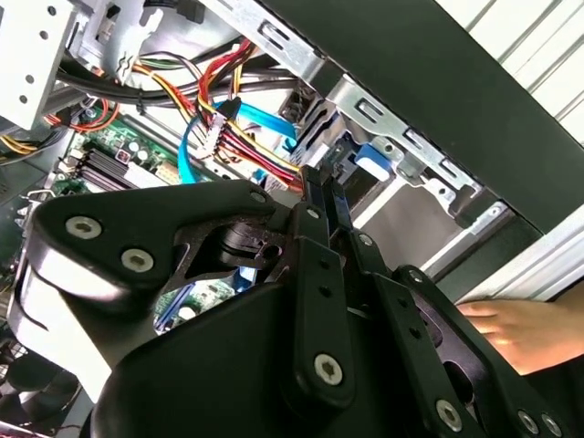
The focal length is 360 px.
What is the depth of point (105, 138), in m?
0.316
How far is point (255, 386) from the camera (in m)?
0.064
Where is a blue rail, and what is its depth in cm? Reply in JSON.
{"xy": [369, 162], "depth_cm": 16.6}
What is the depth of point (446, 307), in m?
0.111
